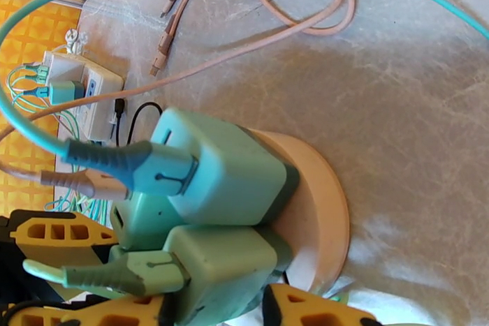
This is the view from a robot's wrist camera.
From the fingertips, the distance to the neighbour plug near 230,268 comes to 0.5 in.
